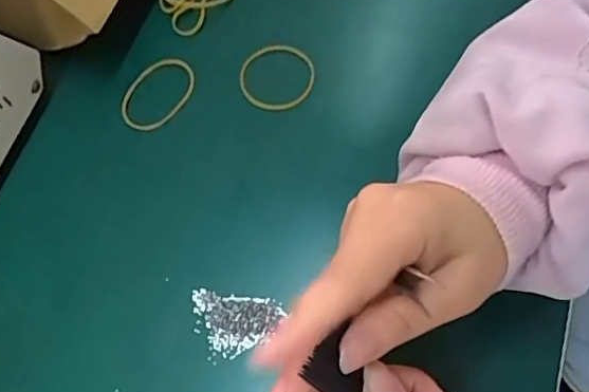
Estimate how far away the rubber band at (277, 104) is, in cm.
35.4
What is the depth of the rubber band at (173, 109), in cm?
34.8
